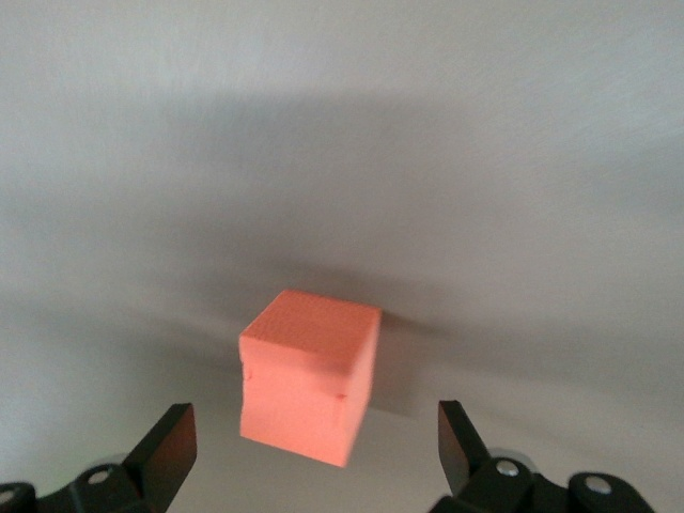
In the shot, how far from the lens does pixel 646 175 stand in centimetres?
18.2

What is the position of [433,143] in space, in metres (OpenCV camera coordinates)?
(0.044, -0.056, 0.203)

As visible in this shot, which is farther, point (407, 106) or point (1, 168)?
point (1, 168)

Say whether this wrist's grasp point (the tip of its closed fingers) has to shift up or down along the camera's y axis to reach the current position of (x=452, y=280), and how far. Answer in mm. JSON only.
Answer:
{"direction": "up", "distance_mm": 48}

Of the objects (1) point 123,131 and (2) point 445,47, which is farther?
(1) point 123,131

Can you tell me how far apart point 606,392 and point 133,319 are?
0.300 meters

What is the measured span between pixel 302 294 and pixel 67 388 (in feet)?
0.776

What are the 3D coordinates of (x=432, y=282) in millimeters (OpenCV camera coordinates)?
(48, 13, 225)

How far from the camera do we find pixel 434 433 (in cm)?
25.2

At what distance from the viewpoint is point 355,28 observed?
0.196m

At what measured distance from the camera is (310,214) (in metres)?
0.232

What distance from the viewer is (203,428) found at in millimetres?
306

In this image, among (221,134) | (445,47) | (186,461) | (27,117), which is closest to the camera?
(186,461)

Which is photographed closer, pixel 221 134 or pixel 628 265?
pixel 628 265

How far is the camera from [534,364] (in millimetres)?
223

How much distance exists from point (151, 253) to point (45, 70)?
127 mm

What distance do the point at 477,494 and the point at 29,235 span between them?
1.097ft

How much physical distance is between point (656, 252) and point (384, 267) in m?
0.130

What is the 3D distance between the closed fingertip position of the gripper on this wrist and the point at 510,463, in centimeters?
8.0

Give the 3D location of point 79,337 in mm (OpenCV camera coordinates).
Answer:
(-202, 60, 313)

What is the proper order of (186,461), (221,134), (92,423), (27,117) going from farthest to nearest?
(92,423) > (27,117) > (221,134) > (186,461)

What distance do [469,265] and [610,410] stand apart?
0.110 metres

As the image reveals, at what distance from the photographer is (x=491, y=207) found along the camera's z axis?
20.5 cm

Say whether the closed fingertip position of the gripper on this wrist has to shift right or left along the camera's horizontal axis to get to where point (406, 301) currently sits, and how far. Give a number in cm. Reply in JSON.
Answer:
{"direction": "right", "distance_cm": 4.6}

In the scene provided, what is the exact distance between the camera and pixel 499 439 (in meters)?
0.244

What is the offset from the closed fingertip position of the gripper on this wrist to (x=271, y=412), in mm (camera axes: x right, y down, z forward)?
(-26, 18, 44)

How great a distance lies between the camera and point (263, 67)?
0.701ft
